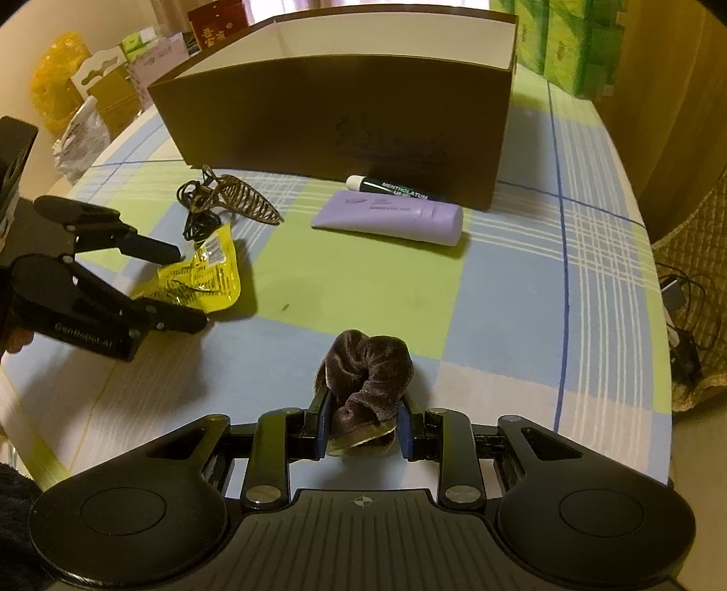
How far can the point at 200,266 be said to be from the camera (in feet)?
0.746

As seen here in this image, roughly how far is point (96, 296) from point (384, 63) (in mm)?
215

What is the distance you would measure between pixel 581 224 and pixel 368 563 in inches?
11.12

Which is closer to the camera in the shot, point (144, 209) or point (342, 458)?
point (342, 458)

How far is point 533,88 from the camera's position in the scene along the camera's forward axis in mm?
360

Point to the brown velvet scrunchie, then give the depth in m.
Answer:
[368, 373], 0.137 m

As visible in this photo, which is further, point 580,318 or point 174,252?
point 174,252

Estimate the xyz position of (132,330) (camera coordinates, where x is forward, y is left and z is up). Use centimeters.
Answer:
(15.8, 12.8, -0.9)

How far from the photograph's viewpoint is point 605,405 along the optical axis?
15.9 cm

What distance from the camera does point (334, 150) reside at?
9.87 inches

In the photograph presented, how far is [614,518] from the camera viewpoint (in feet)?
0.131

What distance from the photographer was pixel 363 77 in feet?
0.598

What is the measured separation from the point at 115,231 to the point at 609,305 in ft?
1.196

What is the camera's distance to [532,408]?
16.7cm

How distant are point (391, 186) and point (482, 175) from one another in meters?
0.071

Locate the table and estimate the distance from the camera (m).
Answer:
[318, 273], 0.232 m

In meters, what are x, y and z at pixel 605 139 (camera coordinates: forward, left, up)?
(0.291, -0.293, 0.211)

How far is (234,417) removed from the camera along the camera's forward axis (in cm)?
18.5

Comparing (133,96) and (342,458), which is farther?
(133,96)
